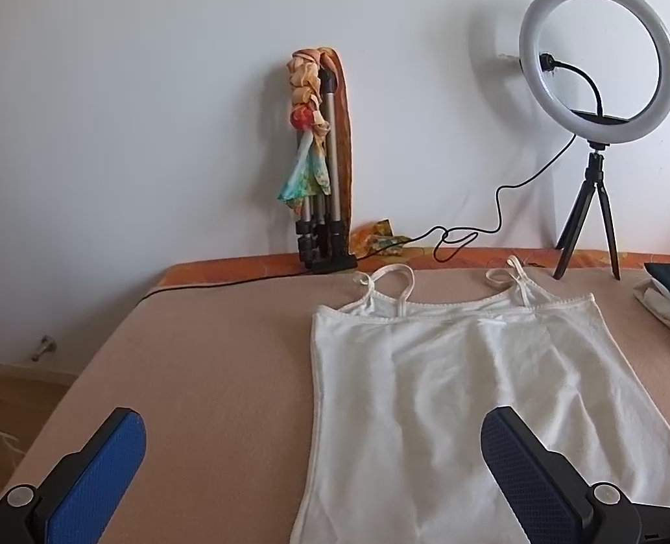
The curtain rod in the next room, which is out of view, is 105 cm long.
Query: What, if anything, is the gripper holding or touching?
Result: The gripper isn't holding anything; its jaws are open and empty.
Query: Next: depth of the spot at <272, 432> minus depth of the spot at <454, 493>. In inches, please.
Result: 3 inches
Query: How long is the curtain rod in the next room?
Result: The curtain rod is 105 cm long.
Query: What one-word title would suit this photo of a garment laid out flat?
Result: Camisole
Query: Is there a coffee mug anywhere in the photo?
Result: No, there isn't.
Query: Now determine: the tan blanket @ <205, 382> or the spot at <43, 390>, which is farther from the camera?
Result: The spot at <43, 390>
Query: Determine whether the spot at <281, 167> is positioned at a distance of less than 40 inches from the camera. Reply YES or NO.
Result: YES
